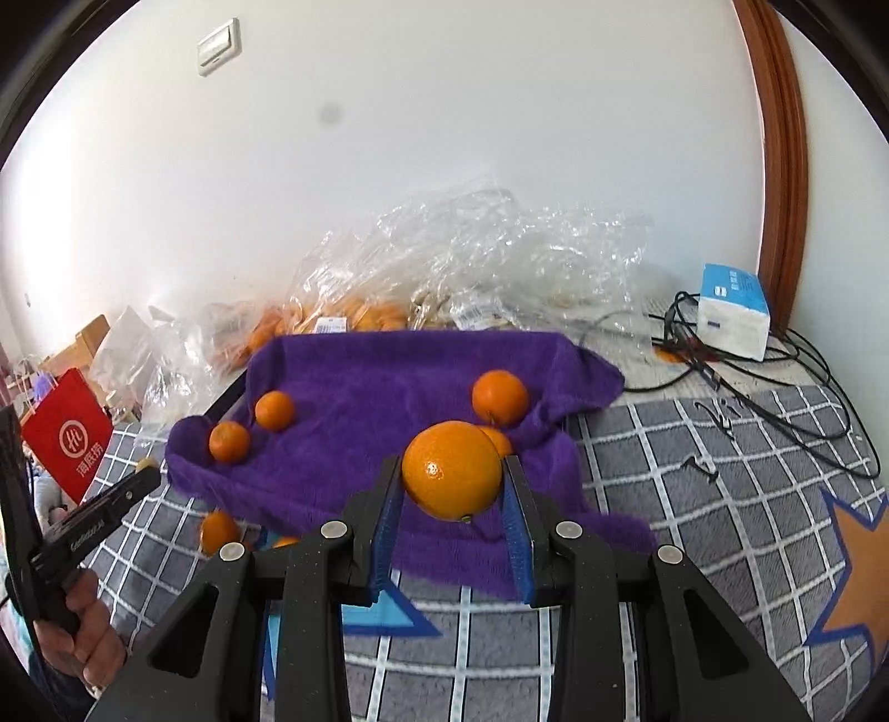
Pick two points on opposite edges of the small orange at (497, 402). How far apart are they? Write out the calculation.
True size ≈ 3.8 cm
Edges: (483, 419), (518, 378)
Size in the image = sqrt((518 - 483)^2 + (419 - 378)^2) = 54 px
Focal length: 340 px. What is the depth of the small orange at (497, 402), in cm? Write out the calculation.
Distance from the camera = focal length * true size / size in the image = 340 * 3.8 / 54 = 23.9 cm
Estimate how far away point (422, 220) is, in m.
0.390
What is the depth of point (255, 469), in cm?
25.1
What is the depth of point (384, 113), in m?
0.328
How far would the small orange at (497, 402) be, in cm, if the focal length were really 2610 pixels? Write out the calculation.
Distance from the camera = focal length * true size / size in the image = 2610 * 3.8 / 54 = 183.7 cm
